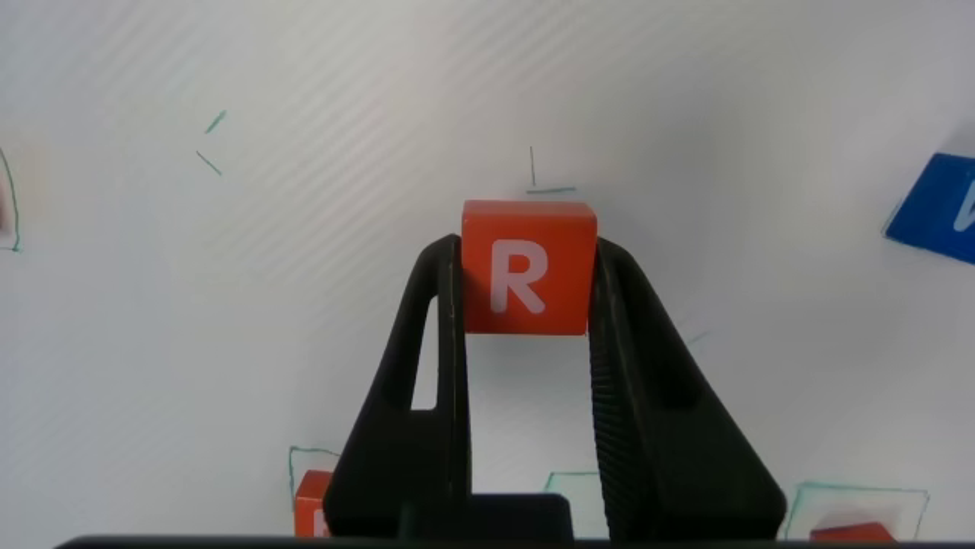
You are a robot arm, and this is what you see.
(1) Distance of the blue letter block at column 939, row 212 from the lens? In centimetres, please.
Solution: 15.0 cm.
